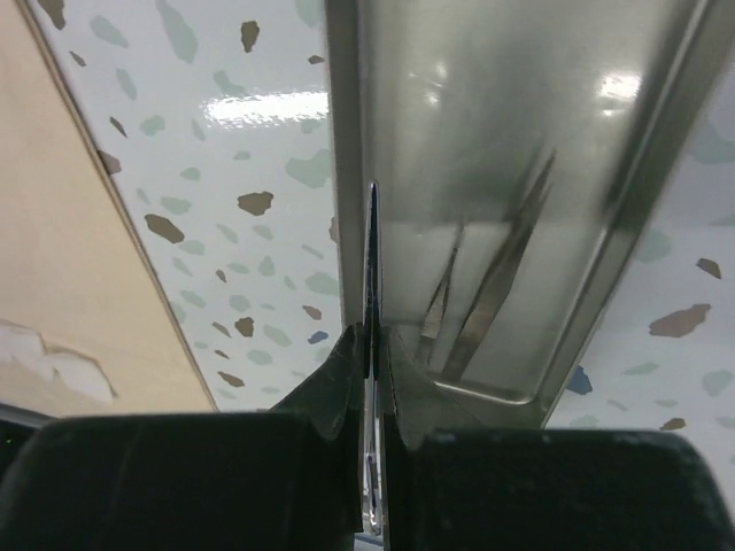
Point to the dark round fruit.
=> Not in frame
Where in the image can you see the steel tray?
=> (495, 139)
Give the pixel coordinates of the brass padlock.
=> Not in this picture
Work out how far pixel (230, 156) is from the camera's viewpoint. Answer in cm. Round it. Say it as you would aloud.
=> Eighteen centimetres
